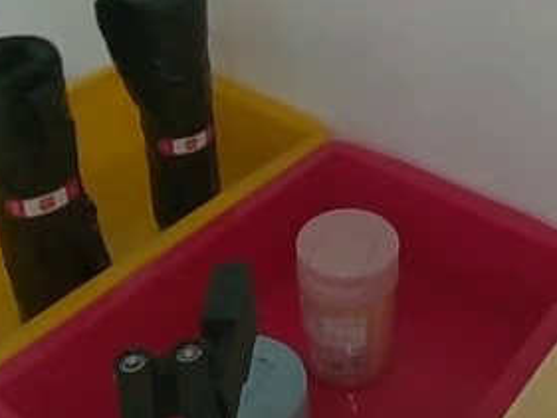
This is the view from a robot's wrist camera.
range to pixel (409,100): 43.2 centimeters
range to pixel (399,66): 42.6 centimeters
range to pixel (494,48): 37.9 centimeters
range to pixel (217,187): 49.1 centimeters
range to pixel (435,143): 43.5 centimeters
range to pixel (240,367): 16.0 centimeters
